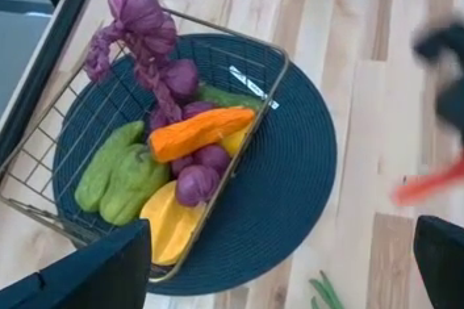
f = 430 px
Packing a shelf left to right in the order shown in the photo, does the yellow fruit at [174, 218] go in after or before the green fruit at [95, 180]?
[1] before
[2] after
2
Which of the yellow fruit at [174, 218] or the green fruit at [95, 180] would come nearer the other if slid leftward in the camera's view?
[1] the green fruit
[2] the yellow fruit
2
